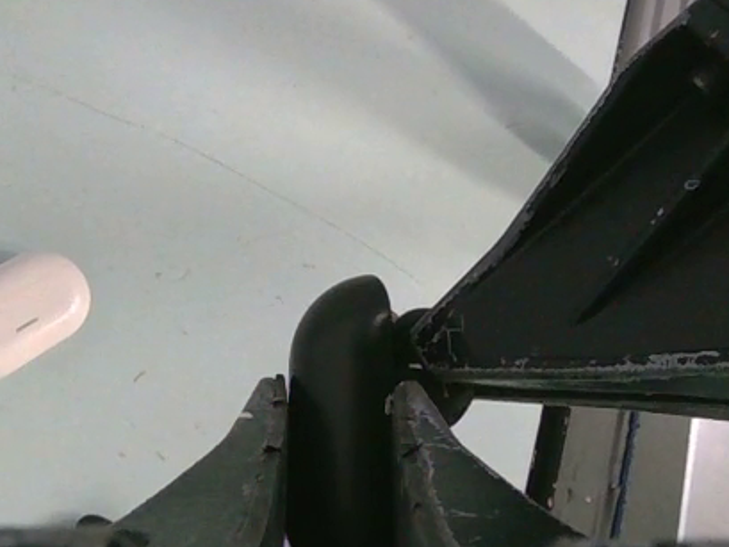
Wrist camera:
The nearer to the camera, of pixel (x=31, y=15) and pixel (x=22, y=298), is pixel (x=22, y=298).
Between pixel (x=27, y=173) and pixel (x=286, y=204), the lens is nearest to pixel (x=27, y=173).
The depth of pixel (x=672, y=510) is 52.6cm.
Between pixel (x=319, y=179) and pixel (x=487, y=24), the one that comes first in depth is pixel (x=319, y=179).
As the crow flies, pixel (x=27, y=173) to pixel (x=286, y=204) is 13.2cm.
